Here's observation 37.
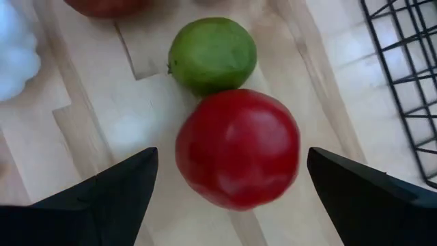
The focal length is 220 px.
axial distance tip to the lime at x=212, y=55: 29 millimetres
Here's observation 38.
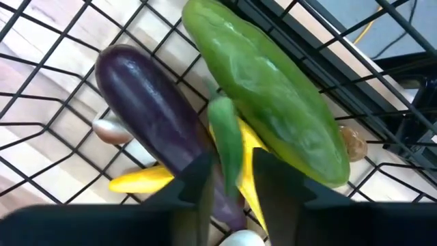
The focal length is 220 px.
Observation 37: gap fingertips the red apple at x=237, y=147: 12 millimetres
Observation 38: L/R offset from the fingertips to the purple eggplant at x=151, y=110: left: 53 millimetres
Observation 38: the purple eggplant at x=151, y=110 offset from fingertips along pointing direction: 40 millimetres
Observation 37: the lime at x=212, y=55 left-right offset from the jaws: left: 13 millimetres
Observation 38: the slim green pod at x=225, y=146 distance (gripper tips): 33 millimetres
